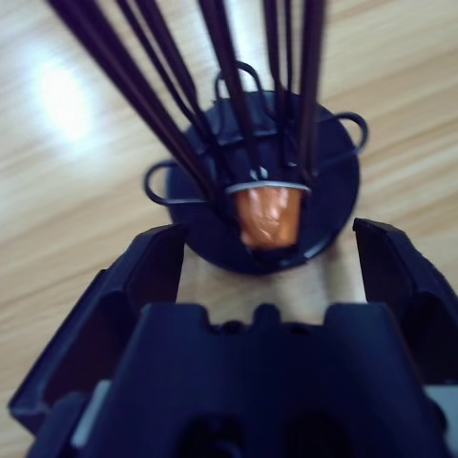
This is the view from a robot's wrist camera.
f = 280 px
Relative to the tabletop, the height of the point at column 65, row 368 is 9 cm.
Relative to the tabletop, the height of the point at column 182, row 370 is 10 cm.
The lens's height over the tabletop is 16 cm.
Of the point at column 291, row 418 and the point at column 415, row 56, the point at column 291, row 418 is higher.
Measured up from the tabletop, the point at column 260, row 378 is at 10 cm.
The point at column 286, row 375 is 10 cm above the tabletop.
